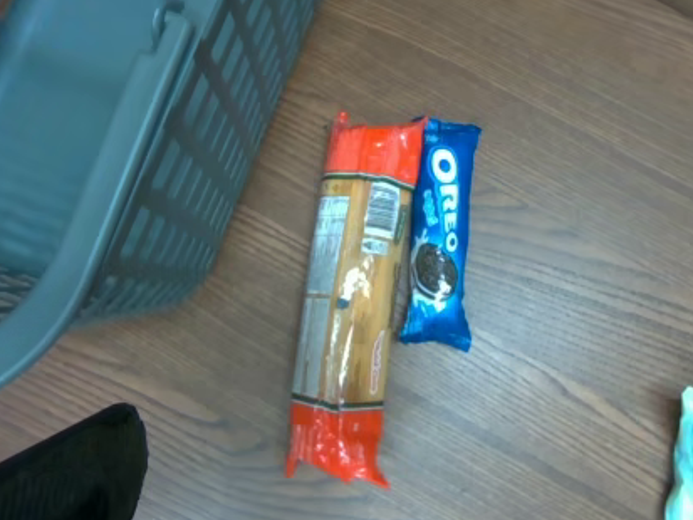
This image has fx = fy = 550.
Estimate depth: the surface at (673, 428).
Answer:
Roughly 44.3 cm.
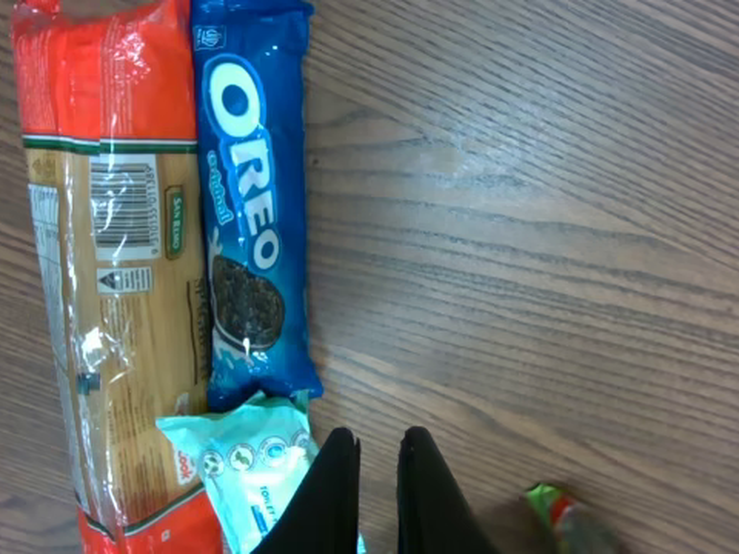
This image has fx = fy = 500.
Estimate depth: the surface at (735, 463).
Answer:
Roughly 29.7 cm.
